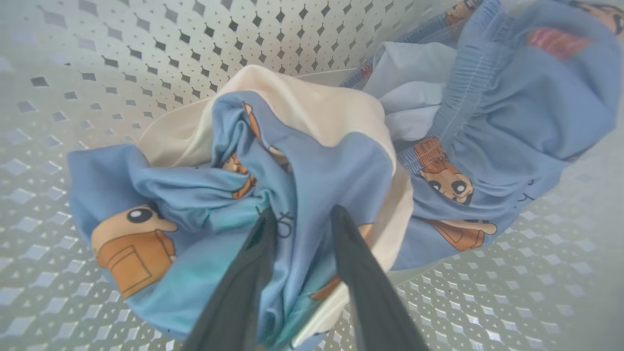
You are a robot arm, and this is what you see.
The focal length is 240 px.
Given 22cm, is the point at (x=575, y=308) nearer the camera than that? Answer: yes
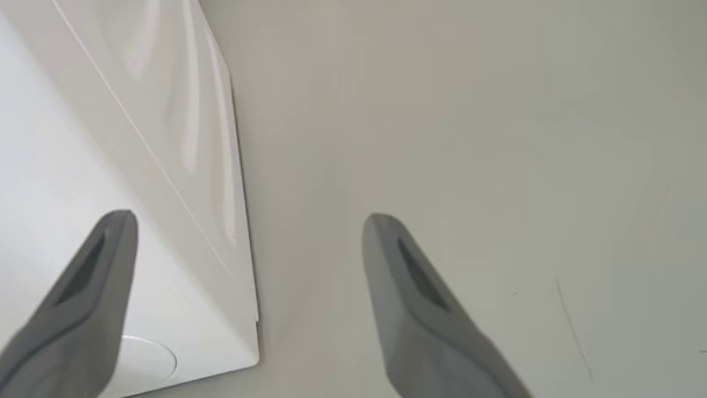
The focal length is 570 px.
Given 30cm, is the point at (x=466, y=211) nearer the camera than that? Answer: no
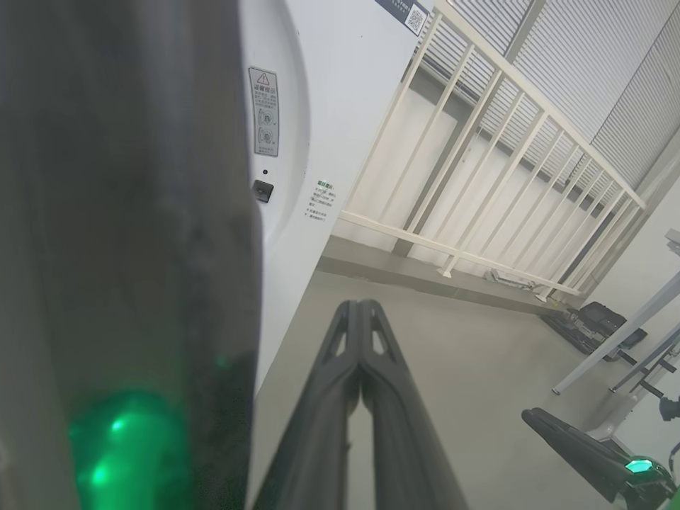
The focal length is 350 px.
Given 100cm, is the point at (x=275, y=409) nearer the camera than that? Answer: yes
